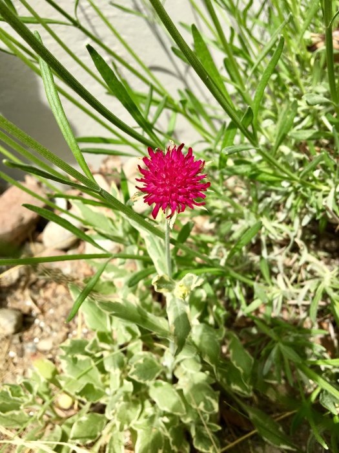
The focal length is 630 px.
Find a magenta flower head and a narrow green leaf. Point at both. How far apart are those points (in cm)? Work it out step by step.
Magenta flower head: pixel (172, 180), depth ≈ 25.2 cm
Narrow green leaf: pixel (61, 114), depth ≈ 23.9 cm
Difference across the image ≈ 4.9 cm
Depth difference = 25.2 − 23.9 = 1.3 cm
Total distance = √(difference across the image² + depth difference²) = √(4.9² + 1.3²) = 5.1 cm
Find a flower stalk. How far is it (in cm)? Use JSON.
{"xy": [168, 247], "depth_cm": 27.3}
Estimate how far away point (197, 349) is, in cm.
32.7
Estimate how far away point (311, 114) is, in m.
0.37
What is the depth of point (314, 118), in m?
0.37
